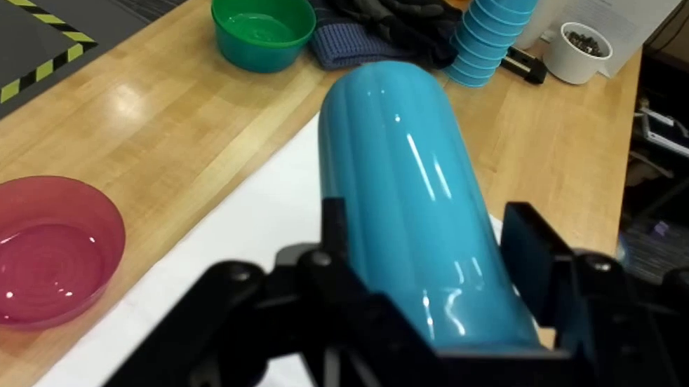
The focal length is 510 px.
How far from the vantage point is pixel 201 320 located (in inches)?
3.89

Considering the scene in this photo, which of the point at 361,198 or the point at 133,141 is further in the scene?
the point at 133,141

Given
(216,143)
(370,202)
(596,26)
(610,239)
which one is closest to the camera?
(370,202)

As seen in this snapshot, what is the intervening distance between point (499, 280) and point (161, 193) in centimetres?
41.2

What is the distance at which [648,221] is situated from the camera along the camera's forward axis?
2.156 meters

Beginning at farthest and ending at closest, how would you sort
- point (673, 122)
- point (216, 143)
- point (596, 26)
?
point (673, 122) > point (596, 26) > point (216, 143)

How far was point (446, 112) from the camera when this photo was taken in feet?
0.616

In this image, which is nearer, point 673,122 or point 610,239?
point 610,239

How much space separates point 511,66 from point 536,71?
0.117 ft

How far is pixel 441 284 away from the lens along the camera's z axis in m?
0.136

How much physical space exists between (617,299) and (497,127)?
0.602m

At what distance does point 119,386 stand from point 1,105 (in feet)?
6.719

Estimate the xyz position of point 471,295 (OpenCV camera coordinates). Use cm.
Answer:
(3.3, 2.7, 13.5)

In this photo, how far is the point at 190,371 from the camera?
8.6 centimetres

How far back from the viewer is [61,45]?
1.982 meters

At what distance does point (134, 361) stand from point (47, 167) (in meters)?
0.463

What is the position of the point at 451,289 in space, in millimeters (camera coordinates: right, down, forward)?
(28, 25, 135)

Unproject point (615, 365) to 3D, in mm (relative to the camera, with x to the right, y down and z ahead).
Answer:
(44, 28, 85)

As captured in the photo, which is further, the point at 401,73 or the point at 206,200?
the point at 206,200

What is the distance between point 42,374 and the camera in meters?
0.375

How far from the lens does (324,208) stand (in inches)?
6.02

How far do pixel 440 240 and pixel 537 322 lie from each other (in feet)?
0.111

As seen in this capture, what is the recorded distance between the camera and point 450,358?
9.6 centimetres
